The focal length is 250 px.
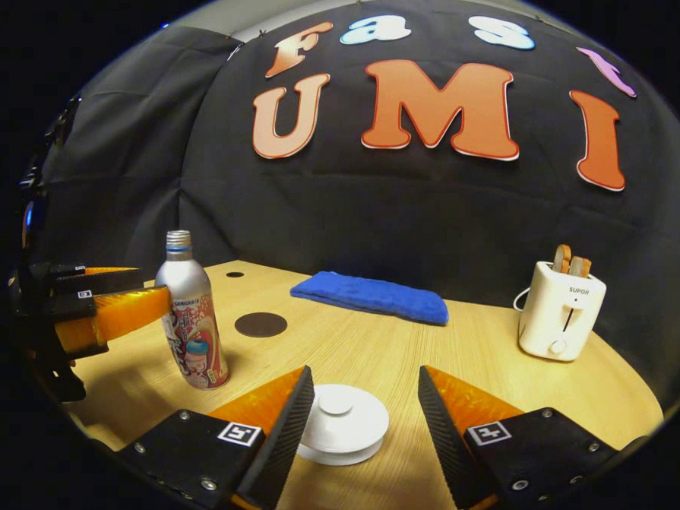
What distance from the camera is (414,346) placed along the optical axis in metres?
0.34

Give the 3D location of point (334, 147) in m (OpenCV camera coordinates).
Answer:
(-0.019, -0.307, 0.558)

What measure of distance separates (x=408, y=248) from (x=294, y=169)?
0.39 meters

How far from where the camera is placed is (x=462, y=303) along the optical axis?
0.52 meters

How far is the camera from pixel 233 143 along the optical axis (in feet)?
2.31

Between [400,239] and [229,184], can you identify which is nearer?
[400,239]

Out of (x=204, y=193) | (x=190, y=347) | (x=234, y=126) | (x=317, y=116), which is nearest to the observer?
(x=190, y=347)

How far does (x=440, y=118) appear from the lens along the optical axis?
41.5cm

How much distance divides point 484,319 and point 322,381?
0.37 meters

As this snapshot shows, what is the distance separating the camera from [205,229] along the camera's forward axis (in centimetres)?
82.7

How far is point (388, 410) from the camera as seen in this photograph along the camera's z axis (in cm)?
20.7

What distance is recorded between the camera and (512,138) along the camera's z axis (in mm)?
345

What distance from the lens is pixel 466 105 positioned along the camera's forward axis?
370mm

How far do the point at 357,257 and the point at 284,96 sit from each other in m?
0.61

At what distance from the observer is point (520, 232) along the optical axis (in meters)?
0.40

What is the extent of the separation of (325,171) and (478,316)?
534mm

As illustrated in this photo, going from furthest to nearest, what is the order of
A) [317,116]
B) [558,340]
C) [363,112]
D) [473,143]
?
[317,116], [363,112], [473,143], [558,340]

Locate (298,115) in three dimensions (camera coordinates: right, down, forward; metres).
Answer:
(-0.131, -0.456, 0.582)

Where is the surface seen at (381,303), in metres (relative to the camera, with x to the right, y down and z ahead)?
(0.084, 0.112, 0.476)

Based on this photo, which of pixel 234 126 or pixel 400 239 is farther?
pixel 234 126

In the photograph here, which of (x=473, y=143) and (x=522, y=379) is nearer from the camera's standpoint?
(x=522, y=379)

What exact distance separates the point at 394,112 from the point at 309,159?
0.26 metres

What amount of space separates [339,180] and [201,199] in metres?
0.59
